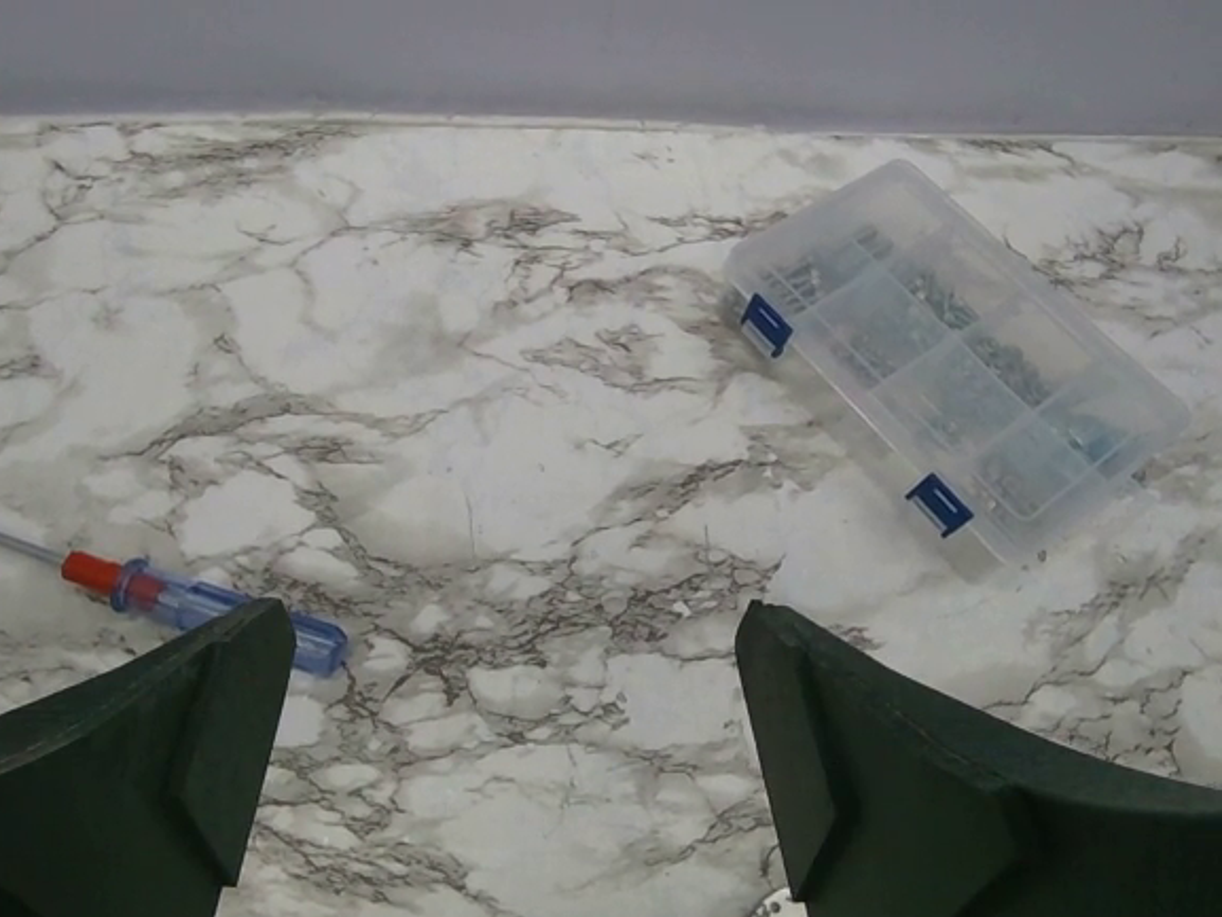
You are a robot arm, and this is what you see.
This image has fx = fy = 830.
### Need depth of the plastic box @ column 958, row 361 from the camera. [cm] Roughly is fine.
40 centimetres

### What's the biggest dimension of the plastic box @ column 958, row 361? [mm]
197 millimetres

